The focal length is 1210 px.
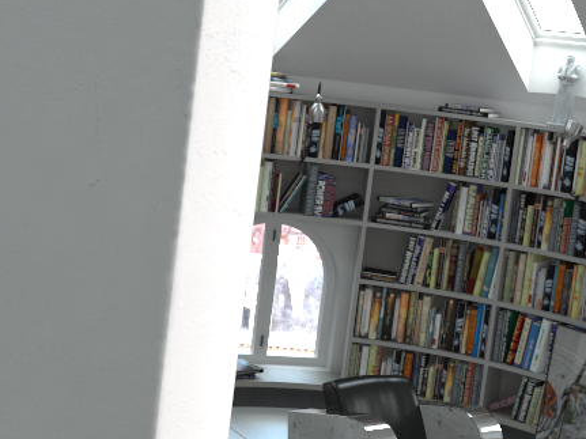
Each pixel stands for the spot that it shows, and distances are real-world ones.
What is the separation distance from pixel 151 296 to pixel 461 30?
211 inches

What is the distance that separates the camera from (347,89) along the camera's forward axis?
8069 mm

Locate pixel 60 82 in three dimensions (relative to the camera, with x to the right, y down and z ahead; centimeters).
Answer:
(-42, -25, 216)

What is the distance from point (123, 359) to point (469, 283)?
18.7 feet

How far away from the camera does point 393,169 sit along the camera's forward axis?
7802 mm

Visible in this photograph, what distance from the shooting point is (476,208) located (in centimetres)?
779

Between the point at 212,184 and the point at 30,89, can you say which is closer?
the point at 30,89

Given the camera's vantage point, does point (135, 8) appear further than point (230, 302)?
No

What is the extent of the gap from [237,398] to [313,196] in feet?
4.61

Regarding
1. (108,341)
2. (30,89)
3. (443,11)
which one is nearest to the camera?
(30,89)

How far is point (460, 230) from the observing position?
25.7ft

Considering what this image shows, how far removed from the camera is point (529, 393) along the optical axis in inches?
300

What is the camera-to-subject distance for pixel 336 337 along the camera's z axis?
831 centimetres

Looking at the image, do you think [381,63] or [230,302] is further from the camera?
[381,63]

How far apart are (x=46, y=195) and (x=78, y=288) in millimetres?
188

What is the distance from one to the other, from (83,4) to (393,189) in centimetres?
608

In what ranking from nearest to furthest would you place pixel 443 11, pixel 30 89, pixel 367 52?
pixel 30 89, pixel 443 11, pixel 367 52

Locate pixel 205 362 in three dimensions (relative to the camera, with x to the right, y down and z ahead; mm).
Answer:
(-172, 282, 2403)

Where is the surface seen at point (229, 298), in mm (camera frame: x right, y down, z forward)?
(-126, 156, 2404)

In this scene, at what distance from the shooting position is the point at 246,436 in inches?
288

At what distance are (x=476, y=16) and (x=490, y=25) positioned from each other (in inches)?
4.1

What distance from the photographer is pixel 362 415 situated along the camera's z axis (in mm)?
5771

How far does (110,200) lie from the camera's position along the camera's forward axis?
2244 mm
